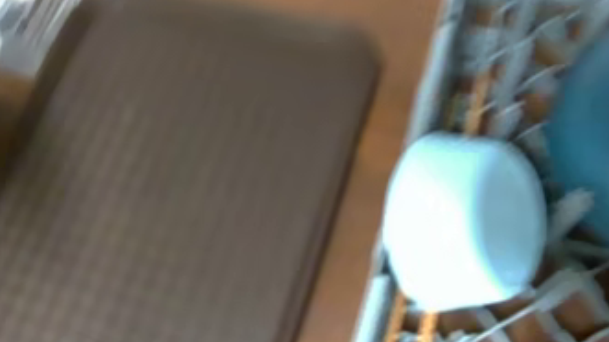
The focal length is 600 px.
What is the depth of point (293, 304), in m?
0.451
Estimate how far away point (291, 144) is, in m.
0.505
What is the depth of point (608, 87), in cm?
38.5
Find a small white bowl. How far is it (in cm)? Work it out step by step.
Position in the image: (466, 201)
Edges: (464, 138), (464, 306)
Span in pixels = 306 - 138 = 168 px
True span ≈ 10.1 cm
Depth = focal length · true span / span in pixels = 600 · 10.1 / 168 = 36.1 cm
